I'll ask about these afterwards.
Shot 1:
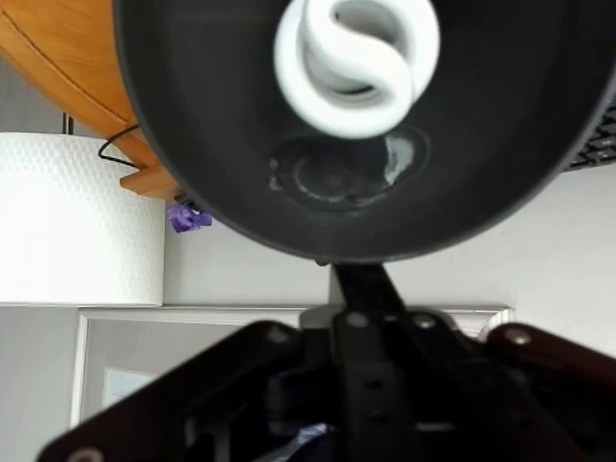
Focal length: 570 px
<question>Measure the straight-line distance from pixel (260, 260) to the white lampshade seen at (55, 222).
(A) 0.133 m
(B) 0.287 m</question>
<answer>(B) 0.287 m</answer>
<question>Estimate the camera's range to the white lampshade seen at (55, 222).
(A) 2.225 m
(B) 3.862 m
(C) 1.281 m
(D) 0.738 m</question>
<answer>(D) 0.738 m</answer>
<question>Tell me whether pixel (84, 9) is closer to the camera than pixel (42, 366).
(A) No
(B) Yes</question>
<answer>(B) Yes</answer>
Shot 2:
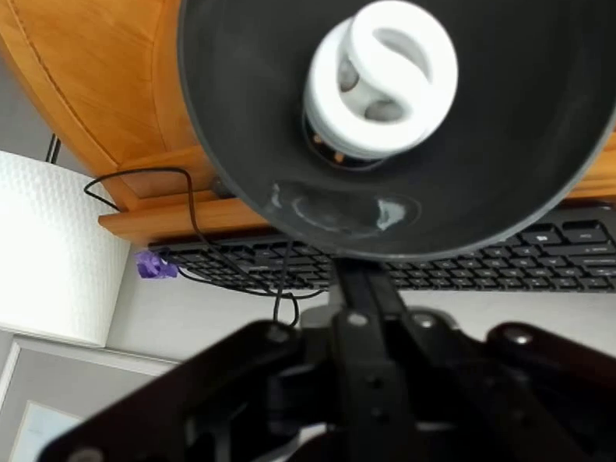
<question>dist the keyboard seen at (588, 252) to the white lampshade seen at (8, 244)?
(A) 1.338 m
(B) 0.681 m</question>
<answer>(B) 0.681 m</answer>
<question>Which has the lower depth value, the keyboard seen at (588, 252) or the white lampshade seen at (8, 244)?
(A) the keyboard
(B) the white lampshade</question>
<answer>(A) the keyboard</answer>
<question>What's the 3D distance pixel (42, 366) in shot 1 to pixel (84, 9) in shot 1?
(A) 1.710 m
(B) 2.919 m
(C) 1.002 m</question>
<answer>(C) 1.002 m</answer>
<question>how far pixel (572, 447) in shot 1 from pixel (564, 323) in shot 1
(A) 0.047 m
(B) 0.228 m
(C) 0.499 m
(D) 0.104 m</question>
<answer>(C) 0.499 m</answer>
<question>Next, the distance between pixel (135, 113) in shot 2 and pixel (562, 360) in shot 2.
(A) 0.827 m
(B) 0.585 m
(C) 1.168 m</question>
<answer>(B) 0.585 m</answer>
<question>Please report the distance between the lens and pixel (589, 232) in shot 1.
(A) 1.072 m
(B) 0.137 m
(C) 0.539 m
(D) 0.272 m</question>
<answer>(C) 0.539 m</answer>
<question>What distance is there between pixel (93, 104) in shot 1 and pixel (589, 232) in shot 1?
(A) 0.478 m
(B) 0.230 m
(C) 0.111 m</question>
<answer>(A) 0.478 m</answer>
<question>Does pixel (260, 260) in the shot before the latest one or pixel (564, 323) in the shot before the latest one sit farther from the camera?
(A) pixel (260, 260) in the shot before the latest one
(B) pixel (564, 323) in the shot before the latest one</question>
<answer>(A) pixel (260, 260) in the shot before the latest one</answer>
